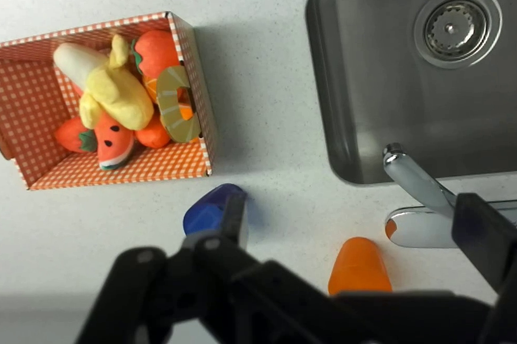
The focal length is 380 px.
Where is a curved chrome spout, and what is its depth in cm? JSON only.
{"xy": [437, 198], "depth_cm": 35.7}
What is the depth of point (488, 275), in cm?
13.5
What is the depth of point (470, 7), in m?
0.539
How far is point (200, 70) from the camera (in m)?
0.458
